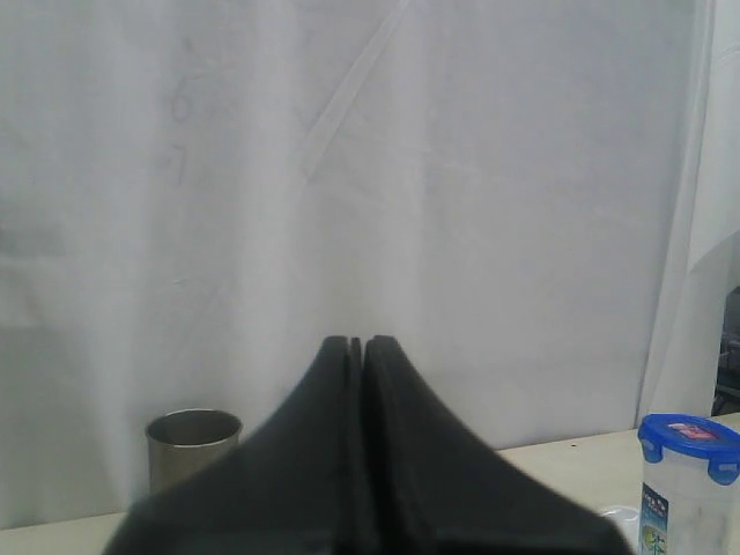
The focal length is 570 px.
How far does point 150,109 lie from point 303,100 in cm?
17.2

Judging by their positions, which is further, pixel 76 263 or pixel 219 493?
pixel 76 263

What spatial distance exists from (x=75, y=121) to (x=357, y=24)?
1.113 feet

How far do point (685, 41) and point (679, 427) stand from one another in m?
0.642

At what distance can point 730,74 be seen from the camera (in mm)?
896

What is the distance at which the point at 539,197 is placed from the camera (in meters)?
0.834

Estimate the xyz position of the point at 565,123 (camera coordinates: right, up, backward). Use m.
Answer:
(0.289, 0.187, -0.832)

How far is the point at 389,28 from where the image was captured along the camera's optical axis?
712 mm

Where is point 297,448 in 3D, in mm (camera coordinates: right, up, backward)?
(-9, -26, -75)

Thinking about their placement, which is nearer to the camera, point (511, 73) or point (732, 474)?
point (732, 474)

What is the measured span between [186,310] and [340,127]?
0.287 metres

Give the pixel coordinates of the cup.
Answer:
[191,444]

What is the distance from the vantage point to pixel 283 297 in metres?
0.708

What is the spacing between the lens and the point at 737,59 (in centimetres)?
89.2

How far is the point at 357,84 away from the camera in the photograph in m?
0.707

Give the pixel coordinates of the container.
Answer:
[682, 503]

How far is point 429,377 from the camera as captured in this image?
807 mm

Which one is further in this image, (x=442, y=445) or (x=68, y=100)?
(x=68, y=100)

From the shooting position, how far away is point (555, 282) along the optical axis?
870 millimetres
